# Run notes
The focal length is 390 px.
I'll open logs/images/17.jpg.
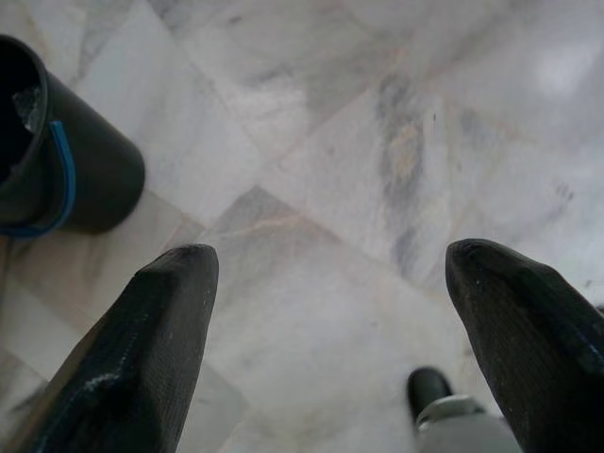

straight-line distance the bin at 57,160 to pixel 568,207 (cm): 79.8
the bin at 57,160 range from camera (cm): 56.3
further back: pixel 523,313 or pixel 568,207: pixel 568,207
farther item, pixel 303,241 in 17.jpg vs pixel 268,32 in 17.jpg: pixel 268,32 in 17.jpg
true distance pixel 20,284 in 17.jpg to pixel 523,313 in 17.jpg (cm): 105.5
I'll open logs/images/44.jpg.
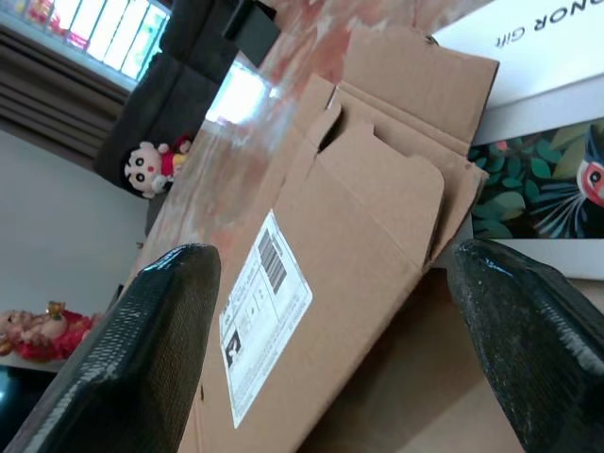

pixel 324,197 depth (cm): 19.1
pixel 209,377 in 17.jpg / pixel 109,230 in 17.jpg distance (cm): 39.3
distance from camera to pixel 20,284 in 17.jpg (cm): 86.4
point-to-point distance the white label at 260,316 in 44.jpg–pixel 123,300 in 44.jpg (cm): 15.5
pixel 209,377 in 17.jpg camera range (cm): 69.0
